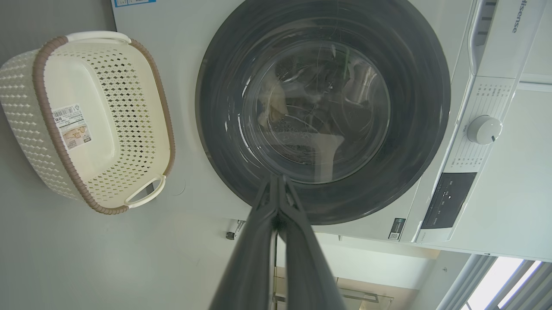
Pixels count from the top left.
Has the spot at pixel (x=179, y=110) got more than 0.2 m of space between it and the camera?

Yes.

